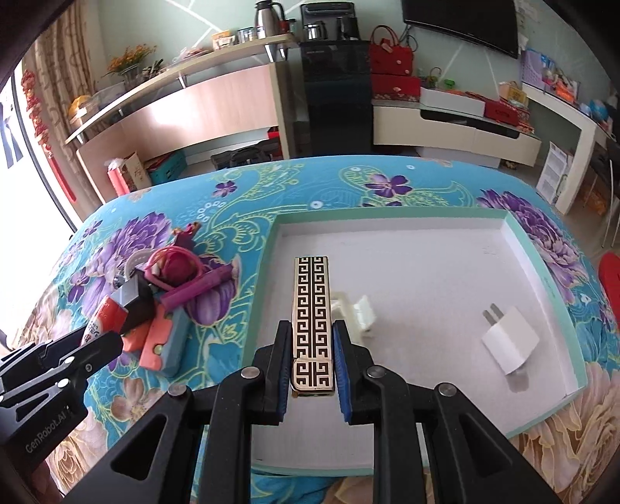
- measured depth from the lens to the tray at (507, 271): 194 millimeters
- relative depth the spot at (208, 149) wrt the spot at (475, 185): 1187 millimeters
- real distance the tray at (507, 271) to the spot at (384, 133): 1164 millimeters
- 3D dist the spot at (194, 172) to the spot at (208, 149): 208 millimeters
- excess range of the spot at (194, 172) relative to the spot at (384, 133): 348 millimeters
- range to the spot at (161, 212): 345 millimeters
